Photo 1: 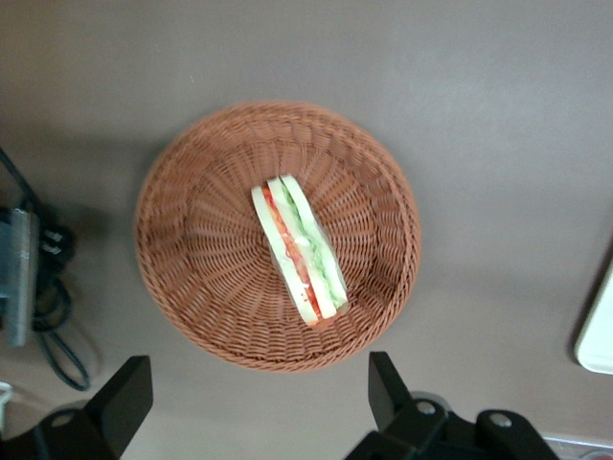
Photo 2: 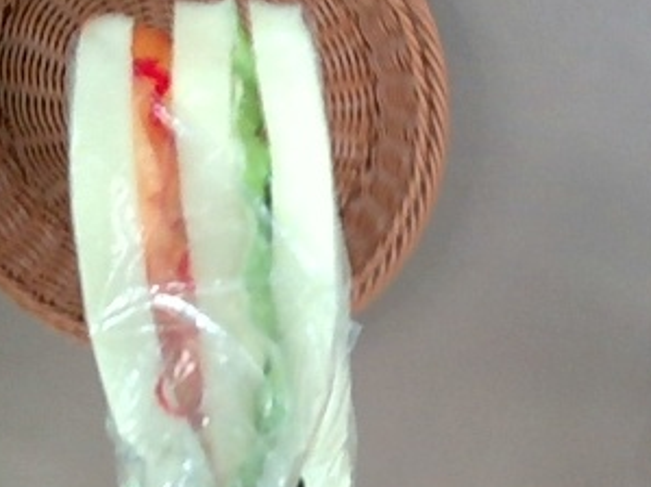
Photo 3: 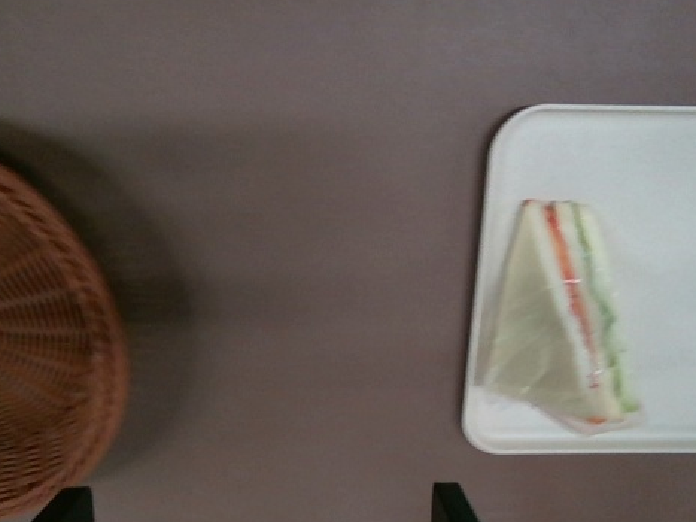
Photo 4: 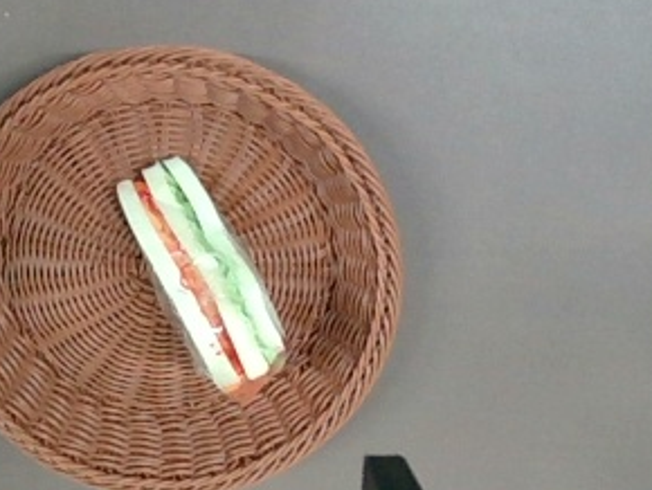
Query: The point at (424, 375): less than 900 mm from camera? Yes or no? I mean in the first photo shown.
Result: yes
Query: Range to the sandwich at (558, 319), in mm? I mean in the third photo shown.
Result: 419 mm
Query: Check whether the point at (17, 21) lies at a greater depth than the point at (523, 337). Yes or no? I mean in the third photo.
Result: no
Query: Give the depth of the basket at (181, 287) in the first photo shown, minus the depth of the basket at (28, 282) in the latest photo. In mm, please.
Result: -145 mm
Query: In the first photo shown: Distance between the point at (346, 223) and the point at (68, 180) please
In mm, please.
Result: 318 mm
